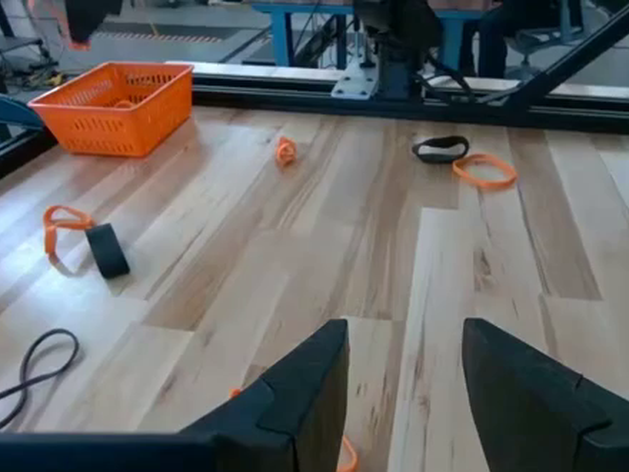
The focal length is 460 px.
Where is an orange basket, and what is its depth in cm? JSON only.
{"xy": [132, 87], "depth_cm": 58.0}
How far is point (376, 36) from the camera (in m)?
0.54
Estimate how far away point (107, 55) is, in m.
3.65
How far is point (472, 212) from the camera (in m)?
0.41
